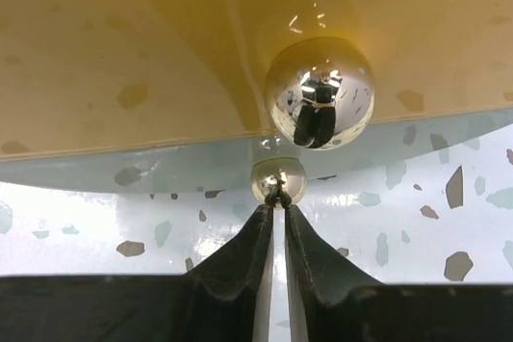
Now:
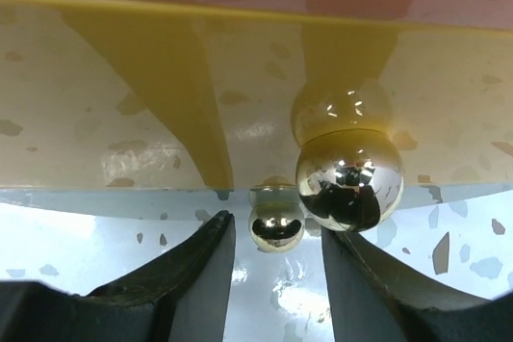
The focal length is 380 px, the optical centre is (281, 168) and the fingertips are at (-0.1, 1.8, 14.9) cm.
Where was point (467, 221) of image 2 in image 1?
[480, 153]
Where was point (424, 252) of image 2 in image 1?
[437, 188]
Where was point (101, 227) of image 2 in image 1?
[121, 207]
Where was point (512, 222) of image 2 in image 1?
out of view
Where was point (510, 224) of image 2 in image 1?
out of view
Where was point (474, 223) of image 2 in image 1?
[487, 155]
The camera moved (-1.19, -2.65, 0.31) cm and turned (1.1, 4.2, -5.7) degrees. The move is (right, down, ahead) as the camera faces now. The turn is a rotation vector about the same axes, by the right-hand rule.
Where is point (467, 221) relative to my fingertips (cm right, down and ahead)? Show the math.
Same point in image 1: (480, 153)
Lens distortion: small
With the camera's turn undone = (480, 153) rotated by (-1.1, -4.2, 5.7) degrees = (446, 178)
Parallax in y = 178 - 221 = -43 px
Pixels from centre = 178 - 168 = 10 px
Depth = (focal length * move down - pixels from centre * move ahead) / parallax = (380 * (-2.65) - 10 * 0.31) / (-43) = (-1007 - 3.1) / (-43) = -1010.1 / (-43) = 23.5 cm
Right of the camera = (x - centre x) * depth / focal length = (467 - 281) * 23.5 / 380 = 11.5 cm
Down from the camera = (y - centre y) * depth / focal length = (221 - 168) * 23.5 / 380 = 3.3 cm
Offset = (right, down, depth) - fingertips = (11.5, 3.3, 23.5) - (-0.1, 1.8, 14.9) = (11.6, 1.5, 8.6) cm
Would the fingertips close on that exact spot? no
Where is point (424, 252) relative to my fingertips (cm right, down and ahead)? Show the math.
Same point in image 1: (437, 188)
Lens distortion: small
With the camera's turn undone = (437, 188) rotated by (-1.1, -4.2, 5.7) degrees = (403, 208)
Parallax in y = 208 - 252 = -44 px
Pixels from centre = 208 - 168 = 40 px
Depth = (focal length * move down - pixels from centre * move ahead) / parallax = (380 * (-2.65) - 40 * 0.31) / (-44) = (-1007 - 12.4) / (-44) = -1019.4 / (-44) = 23.2 cm
Right of the camera = (x - centre x) * depth / focal length = (424 - 281) * 23.2 / 380 = 8.7 cm
Down from the camera = (y - centre y) * depth / focal length = (252 - 168) * 23.2 / 380 = 5.1 cm
Offset = (right, down, depth) - fingertips = (8.7, 5.1, 23.2) - (-0.1, 1.8, 14.9) = (8.8, 3.3, 8.3) cm
Would the fingertips close on that exact spot? no
